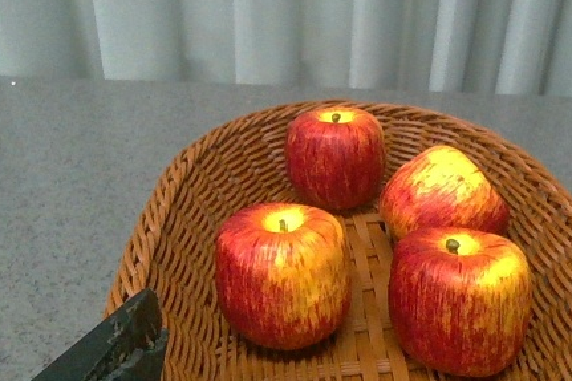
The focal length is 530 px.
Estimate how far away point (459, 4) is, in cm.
61.1
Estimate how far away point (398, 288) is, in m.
0.25
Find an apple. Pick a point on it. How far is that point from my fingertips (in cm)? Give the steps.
Where the fingertips would meet: pixel (378, 279), depth ≈ 10.2 cm
Apple: pixel (459, 291), depth ≈ 22.7 cm
Ahead = object depth - fingertip depth = 22.7 - 10.2 = 12.5 cm
Right of the fingertips ≈ 4.8 cm
Down from the fingertips ≈ 2.8 cm
Total distance = √(ahead² + right² + down²) = √(12.5² + 4.8² + 2.8²) = 13.7 cm
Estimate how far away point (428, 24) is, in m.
0.65
